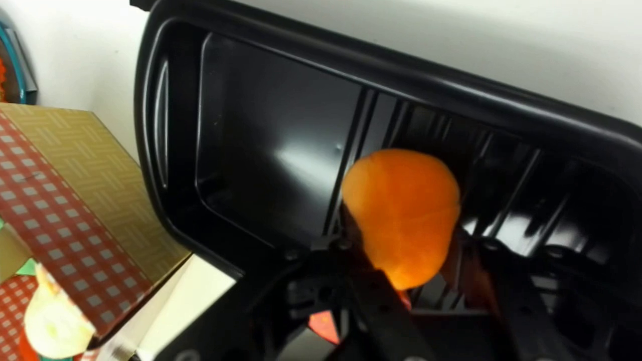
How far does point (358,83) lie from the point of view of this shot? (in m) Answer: 0.133 metres.
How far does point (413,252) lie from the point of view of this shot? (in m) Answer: 0.138 metres.
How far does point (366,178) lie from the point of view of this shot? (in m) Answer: 0.149 metres.
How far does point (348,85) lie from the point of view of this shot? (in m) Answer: 0.171 metres.
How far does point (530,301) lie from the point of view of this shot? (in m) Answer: 0.091 metres.
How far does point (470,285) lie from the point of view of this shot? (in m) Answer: 0.129 metres.
